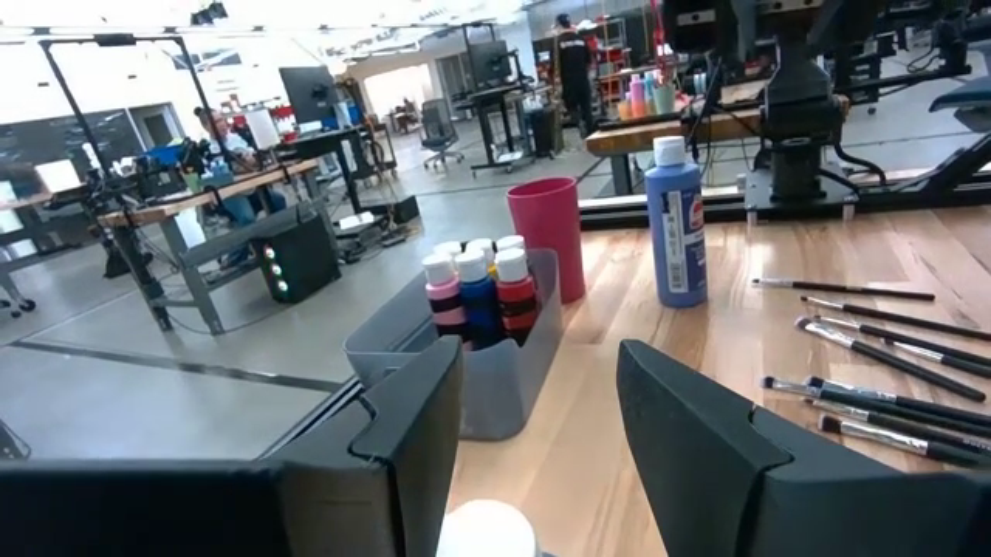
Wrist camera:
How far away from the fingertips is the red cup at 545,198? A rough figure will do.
416 mm.
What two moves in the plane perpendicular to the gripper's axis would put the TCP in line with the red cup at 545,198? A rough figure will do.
Right by 36 mm / down by 38 mm.
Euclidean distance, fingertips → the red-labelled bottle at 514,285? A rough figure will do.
323 mm.
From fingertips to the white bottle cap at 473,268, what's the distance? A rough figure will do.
338 mm.
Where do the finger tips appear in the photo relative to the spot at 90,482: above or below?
Above.
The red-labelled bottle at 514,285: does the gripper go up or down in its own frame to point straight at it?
Down.
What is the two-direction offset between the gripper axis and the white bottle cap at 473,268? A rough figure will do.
Left by 34 mm / down by 84 mm.
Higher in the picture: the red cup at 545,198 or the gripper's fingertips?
The red cup at 545,198.
